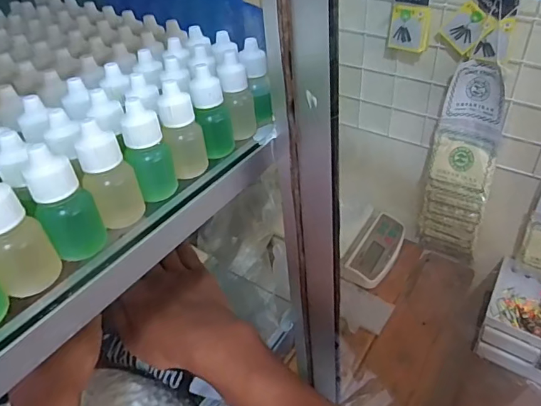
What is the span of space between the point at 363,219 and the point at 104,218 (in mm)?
646

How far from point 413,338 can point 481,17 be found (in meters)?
0.482

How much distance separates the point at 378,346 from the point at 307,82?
0.557 m

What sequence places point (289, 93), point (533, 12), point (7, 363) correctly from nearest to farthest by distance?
point (7, 363) < point (289, 93) < point (533, 12)

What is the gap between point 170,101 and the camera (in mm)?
239

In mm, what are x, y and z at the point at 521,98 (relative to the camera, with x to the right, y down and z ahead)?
(359, -149, 589)

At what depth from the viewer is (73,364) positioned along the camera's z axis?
1.258 feet

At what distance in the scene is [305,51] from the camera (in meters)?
0.229

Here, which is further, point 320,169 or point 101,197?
point 320,169

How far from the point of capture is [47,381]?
37.7 cm

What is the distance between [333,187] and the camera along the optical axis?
0.275 metres

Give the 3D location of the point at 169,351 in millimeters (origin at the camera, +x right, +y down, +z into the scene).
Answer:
(-79, 117, 396)

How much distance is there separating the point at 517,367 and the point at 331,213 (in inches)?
23.70

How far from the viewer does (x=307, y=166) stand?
0.283 meters

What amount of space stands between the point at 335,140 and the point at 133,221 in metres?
0.115

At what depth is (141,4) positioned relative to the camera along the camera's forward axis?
356 millimetres

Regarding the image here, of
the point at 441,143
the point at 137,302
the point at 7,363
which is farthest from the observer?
the point at 441,143

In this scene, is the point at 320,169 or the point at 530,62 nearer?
the point at 320,169

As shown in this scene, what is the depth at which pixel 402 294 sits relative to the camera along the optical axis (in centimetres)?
74.6

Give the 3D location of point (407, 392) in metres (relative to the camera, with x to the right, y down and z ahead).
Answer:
(0.200, 0.270, 0.670)

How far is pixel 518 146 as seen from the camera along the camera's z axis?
0.638 m

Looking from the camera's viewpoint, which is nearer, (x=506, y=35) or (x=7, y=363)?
(x=7, y=363)

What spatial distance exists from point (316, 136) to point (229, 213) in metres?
0.482
